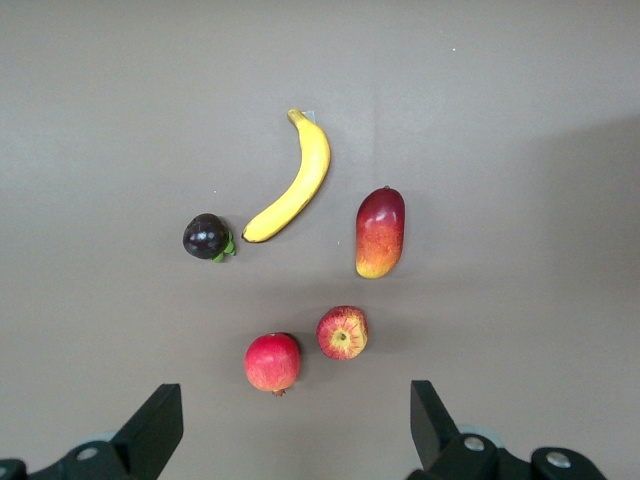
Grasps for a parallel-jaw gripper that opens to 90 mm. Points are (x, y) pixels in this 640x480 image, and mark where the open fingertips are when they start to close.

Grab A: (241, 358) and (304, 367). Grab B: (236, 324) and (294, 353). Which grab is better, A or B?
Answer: A

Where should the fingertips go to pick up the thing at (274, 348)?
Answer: [[244, 346], [302, 374]]

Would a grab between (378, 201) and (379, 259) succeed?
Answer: No

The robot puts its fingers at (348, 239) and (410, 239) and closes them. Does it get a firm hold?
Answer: Yes

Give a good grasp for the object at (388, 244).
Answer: [[348, 231], [410, 231]]

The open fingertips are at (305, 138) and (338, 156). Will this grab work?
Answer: No

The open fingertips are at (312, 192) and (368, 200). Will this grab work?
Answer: No

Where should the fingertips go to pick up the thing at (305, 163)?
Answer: [[285, 181], [325, 196]]

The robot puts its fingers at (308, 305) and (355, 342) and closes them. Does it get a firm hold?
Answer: No

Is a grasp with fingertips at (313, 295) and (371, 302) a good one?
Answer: No

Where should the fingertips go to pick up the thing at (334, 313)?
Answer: [[310, 325], [374, 332]]

